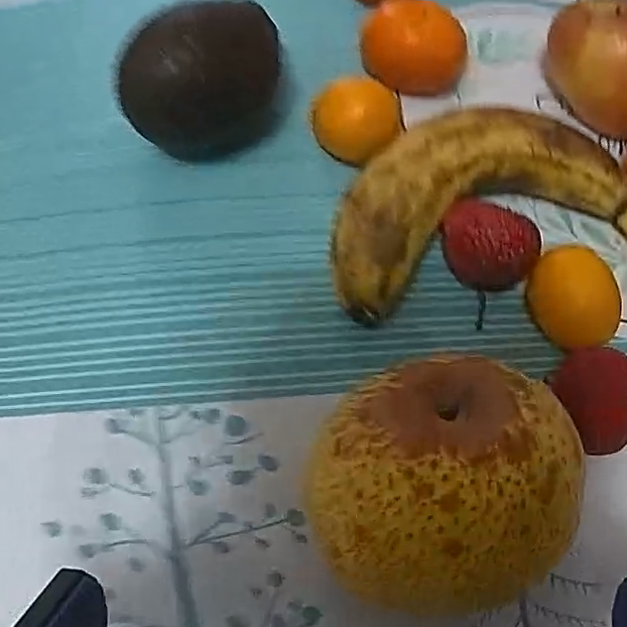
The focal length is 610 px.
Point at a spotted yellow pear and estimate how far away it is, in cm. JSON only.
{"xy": [444, 485], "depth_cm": 14.1}
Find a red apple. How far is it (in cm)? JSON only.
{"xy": [615, 62], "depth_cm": 22.0}
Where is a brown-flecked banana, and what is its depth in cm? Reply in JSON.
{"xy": [476, 183], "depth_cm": 21.1}
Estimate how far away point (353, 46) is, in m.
0.255
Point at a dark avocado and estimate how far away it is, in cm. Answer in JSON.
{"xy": [197, 74], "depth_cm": 17.8}
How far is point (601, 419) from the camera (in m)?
0.188
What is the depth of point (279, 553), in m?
0.184
